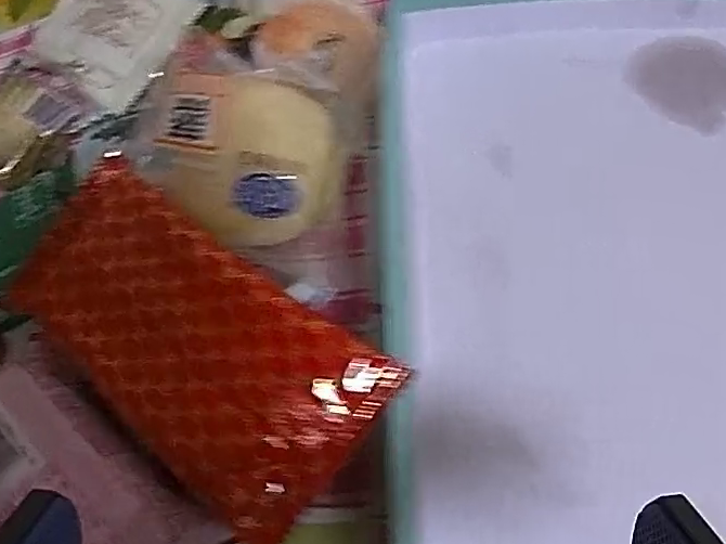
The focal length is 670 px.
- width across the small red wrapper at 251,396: 5cm.
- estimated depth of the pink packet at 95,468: 16cm.
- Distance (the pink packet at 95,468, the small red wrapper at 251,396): 4cm.
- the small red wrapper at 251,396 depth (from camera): 16cm.
